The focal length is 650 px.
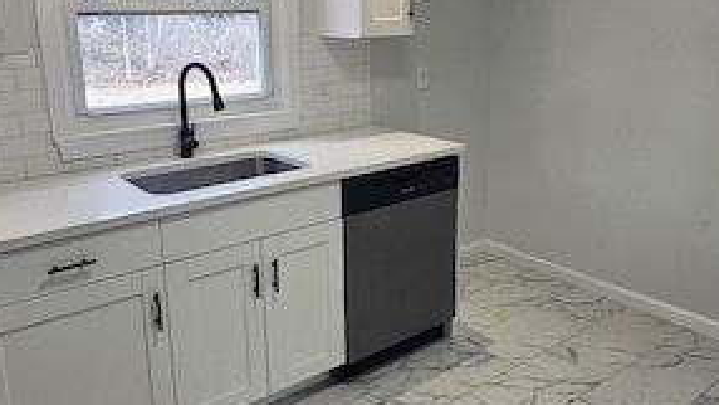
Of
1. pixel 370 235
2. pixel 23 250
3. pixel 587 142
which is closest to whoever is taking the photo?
pixel 23 250

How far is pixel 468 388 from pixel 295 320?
79cm

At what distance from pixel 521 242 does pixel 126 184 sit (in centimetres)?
243

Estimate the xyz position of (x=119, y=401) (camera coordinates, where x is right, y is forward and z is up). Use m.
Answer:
(-0.75, 2.15, -0.62)

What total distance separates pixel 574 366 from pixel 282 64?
6.12ft

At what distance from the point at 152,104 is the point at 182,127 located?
15 cm

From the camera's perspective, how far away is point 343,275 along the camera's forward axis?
2.60 metres

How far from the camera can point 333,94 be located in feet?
10.4

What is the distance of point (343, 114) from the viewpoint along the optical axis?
3226mm

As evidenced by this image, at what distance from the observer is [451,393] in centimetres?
270

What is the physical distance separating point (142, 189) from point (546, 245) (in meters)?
2.33

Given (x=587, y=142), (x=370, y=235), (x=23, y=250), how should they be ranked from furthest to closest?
(x=587, y=142) > (x=370, y=235) > (x=23, y=250)

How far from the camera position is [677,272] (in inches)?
124

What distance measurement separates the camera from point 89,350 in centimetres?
205

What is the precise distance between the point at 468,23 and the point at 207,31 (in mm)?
1582

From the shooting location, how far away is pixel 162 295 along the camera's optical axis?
7.06 feet

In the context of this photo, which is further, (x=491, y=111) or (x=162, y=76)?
(x=491, y=111)

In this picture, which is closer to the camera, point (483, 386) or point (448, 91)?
point (483, 386)

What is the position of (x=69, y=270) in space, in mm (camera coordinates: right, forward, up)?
(-833, 1951, -189)

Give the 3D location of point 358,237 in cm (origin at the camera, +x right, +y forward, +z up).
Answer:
(0, 260, -13)

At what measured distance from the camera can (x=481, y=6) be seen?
369cm

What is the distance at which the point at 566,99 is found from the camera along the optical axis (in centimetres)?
346

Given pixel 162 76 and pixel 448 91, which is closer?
pixel 162 76
